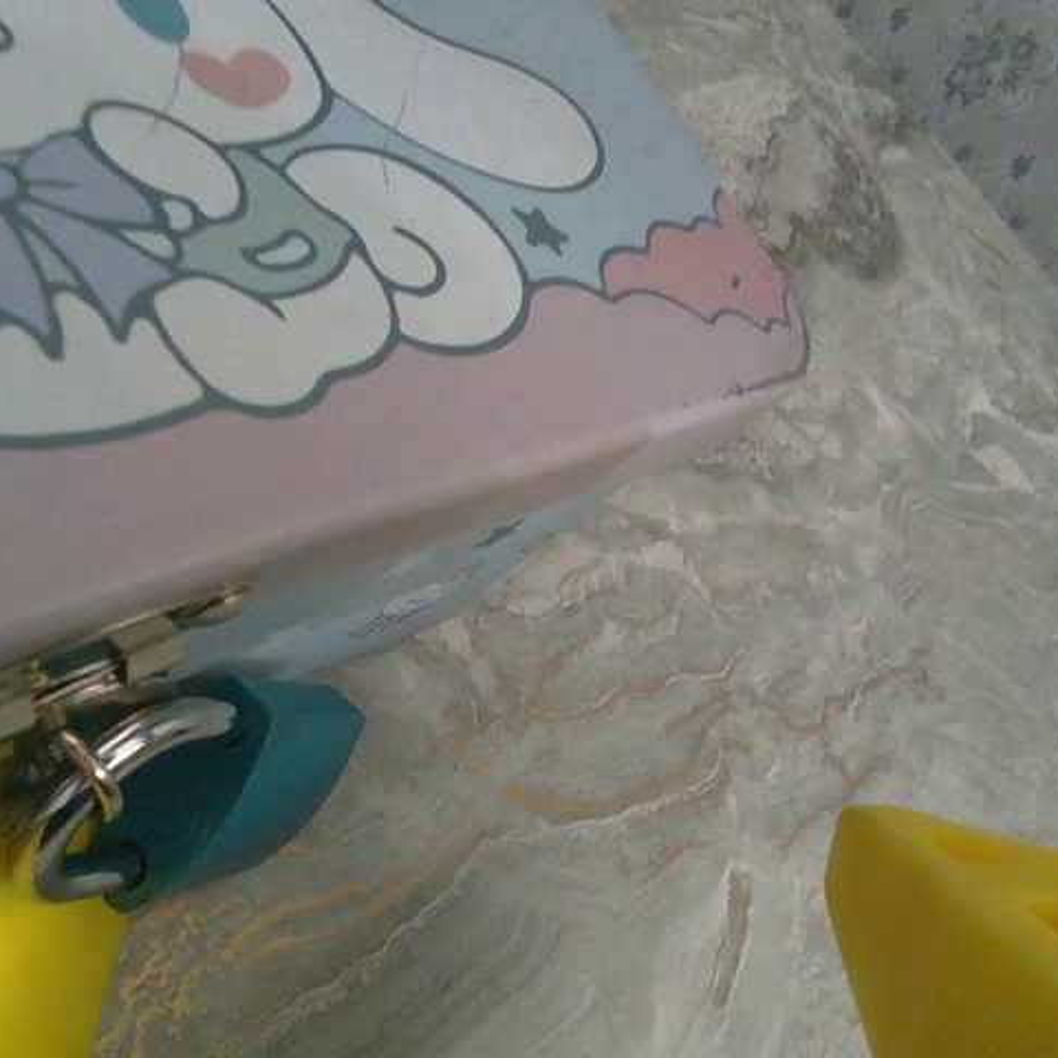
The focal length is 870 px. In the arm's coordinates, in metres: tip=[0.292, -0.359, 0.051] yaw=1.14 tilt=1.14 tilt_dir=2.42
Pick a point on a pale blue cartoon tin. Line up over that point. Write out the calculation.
Pale blue cartoon tin: pixel (190, 287)
Where the gripper would land: (347, 909)
Gap right in the image ≈ -0.047 m
Gap up in the image ≈ 0.020 m
Image right, in the arm's axes = (cos(yaw), sin(yaw)) = (cos(1.14), sin(1.14)) = (0.418, 0.909)
Image up, in the arm's axes = (-sin(yaw), cos(yaw)) = (-0.909, 0.418)
Move = gap right · image right + gap up · image up = -0.047 · (0.418, 0.909) + 0.020 · (-0.909, 0.418) = (-0.038, -0.034) m
Target = tip + move = (0.292, -0.359) + (-0.038, -0.034) = (0.254, -0.393) m
Length of the move = √((-0.038)² + (-0.034)²) = 0.051 m
Lined up before the move (within 0.02 m)? 0.051 ≥ 0.02, so no
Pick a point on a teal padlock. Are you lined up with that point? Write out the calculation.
Teal padlock: pixel (223, 783)
Where the gripper would land: (347, 909)
Gap right in the image ≈ -0.029 m
Gap up in the image ≈ 0.002 m
Image right, in the arm's axes = (cos(yaw), sin(yaw)) = (cos(1.14), sin(1.14)) = (0.418, 0.909)
Image up, in the arm's axes = (-sin(yaw), cos(yaw)) = (-0.909, 0.418)
Move = gap right · image right + gap up · image up = -0.029 · (0.418, 0.909) + 0.002 · (-0.909, 0.418) = (-0.014, -0.026) m
Target = tip + move = (0.292, -0.359) + (-0.014, -0.026) = (0.278, -0.385) m
Length of the move = √((-0.014)² + (-0.026)²) = 0.030 m
Lined up (within 0.02 m)? 0.030 ≥ 0.02, so no
